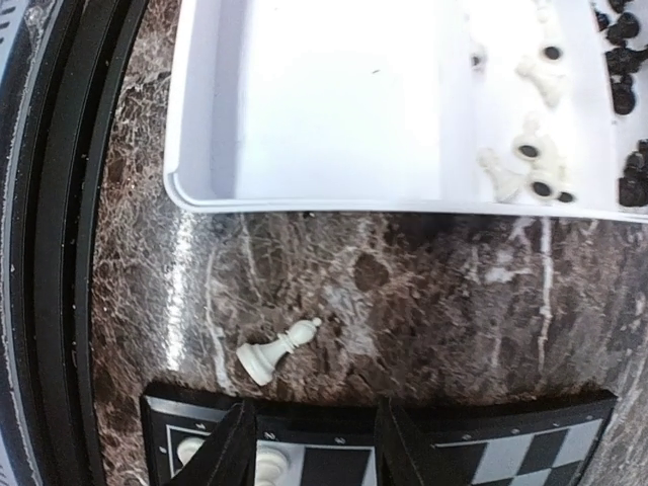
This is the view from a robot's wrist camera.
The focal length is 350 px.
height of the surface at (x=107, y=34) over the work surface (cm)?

0.0

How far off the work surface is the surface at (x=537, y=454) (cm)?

1.7

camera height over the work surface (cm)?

14.6

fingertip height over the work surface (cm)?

5.8

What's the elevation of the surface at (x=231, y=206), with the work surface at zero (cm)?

4.0

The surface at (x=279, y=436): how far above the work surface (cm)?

1.6

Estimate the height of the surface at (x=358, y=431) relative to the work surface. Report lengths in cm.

1.5

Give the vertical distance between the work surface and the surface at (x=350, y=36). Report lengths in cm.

0.0

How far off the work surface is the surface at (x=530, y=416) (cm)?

1.6

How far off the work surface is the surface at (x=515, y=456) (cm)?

1.7

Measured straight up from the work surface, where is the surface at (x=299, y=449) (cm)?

1.6

